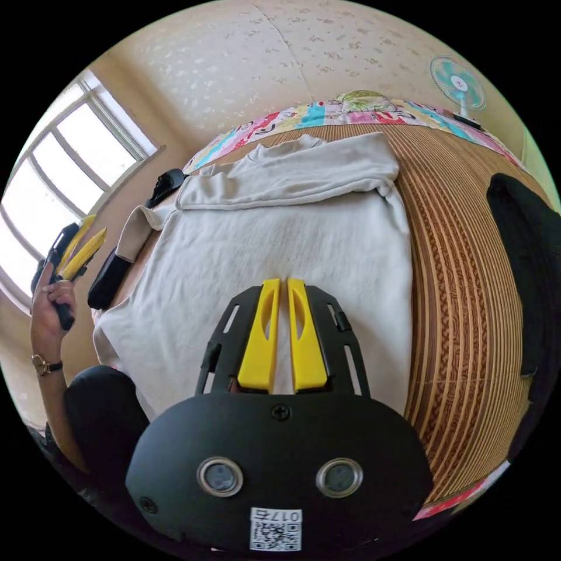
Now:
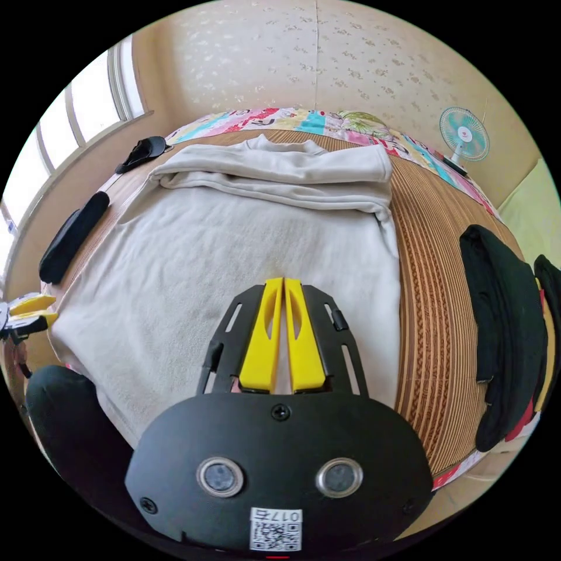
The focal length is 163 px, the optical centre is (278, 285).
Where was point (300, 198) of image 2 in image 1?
[294, 196]
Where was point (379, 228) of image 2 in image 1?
[384, 205]
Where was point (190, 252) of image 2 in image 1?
[203, 267]
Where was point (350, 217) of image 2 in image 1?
[352, 200]
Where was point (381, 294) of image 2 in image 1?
[388, 280]
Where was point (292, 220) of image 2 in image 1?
[289, 219]
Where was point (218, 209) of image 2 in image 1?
[225, 225]
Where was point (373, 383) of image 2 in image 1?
[376, 384]
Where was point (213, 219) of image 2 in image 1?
[220, 235]
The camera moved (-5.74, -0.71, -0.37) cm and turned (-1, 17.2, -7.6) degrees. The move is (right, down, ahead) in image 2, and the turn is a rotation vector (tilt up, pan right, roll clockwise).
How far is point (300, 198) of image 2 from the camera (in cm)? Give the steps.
In image 1: (294, 196)
Lens distortion: too large to triangulate
Depth by eye ≈ 22.7 cm
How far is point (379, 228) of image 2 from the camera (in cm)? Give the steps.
In image 1: (384, 205)
Lens distortion: too large to triangulate
Depth by eye ≈ 21.4 cm
